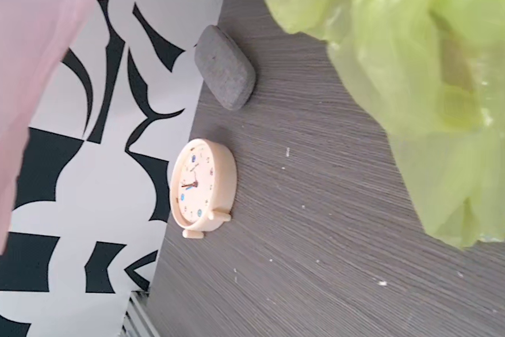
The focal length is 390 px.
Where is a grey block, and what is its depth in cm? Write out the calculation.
Position in the image: (225, 67)
Edges: (205, 81), (242, 52)
Size in the image = √((242 - 205)² + (81 - 52)²) = 47 px
Actual size ≈ 6.8 cm
Distance from the camera = focal length · actual size / size in the image = 390 · 6.8 / 47 = 56.4 cm
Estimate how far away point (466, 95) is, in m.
0.164
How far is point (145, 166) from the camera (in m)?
0.716
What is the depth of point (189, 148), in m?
0.583
